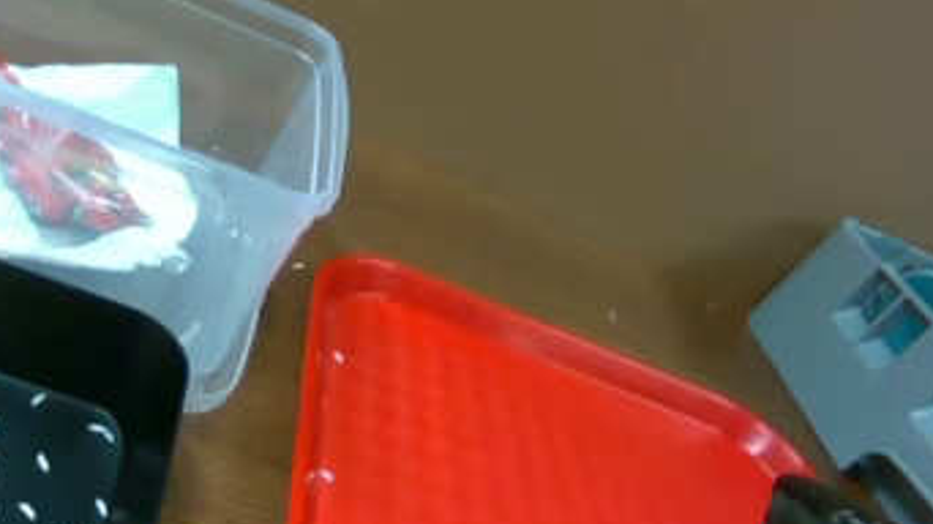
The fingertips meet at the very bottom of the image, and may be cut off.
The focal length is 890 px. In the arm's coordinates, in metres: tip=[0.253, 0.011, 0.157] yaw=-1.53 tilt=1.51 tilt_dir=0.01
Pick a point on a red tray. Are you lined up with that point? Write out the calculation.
Red tray: at (533, 481)
Where the gripper would land if lowered vertically: below the image
Offset right in the image ~ 0.175 m
Offset up in the image ~ 0.216 m
Image right, in the arm's axes = (cos(yaw), sin(yaw)) = (cos(-1.53), sin(-1.53)) = (0.041, -0.999)
Image up, in the arm's axes = (-sin(yaw), cos(yaw)) = (0.999, 0.041)
Move = offset right * image right + offset up * image up = 0.175 * (0.041, -0.999) + 0.216 * (0.999, 0.041) = (0.223, -0.166) m
New position = tip + move = (0.253, 0.011) + (0.223, -0.166) = (0.476, -0.155) m
Distance to move = sqrt(0.223**2 + (-0.166)**2) = 0.278 m
Lined up (within 0.02 m)? 0.278 >= 0.02, so no
